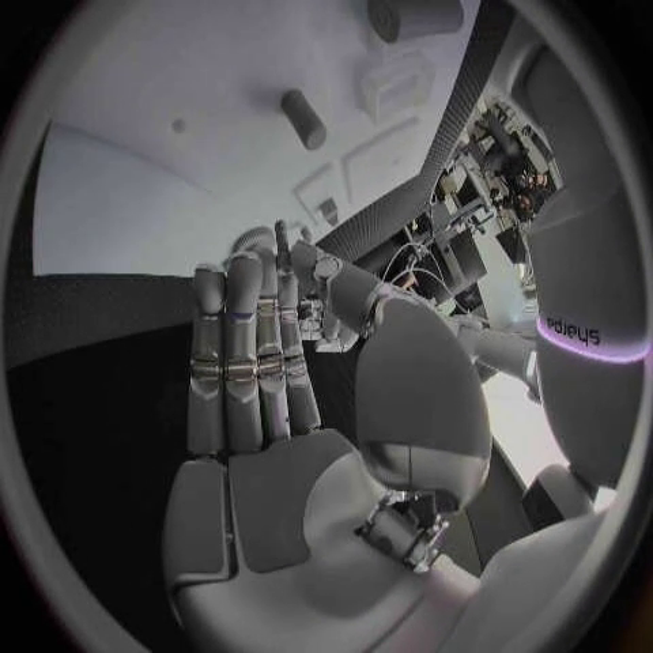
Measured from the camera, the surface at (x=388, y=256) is 50 in away.
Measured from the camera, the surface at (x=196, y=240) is 6 in away.
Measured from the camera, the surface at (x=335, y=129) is 5 in away.
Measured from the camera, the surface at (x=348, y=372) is 82 in away.
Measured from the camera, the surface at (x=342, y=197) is 10 in away.
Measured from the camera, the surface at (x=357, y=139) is 6 in away.
